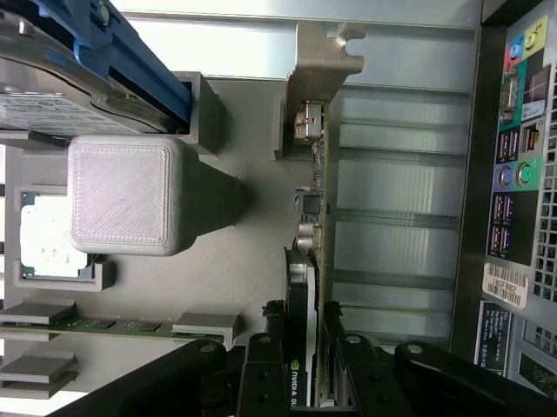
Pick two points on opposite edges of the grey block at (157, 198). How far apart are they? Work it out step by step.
Actual size ≈ 2.8 cm
Edge pixels: (157, 135), (157, 255)
Size in pixels = 255 − 135 = 120 px
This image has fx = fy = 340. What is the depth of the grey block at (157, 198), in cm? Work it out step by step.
Depth = focal length × actual size ÷ size in pixels = 340 × 2.8 ÷ 120 = 7.9 cm
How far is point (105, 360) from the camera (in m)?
0.23
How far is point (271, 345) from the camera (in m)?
0.10
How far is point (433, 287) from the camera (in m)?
0.22
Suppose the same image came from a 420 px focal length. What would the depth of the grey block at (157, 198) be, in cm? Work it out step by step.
Depth = focal length × actual size ÷ size in pixels = 420 × 2.8 ÷ 120 = 9.8 cm
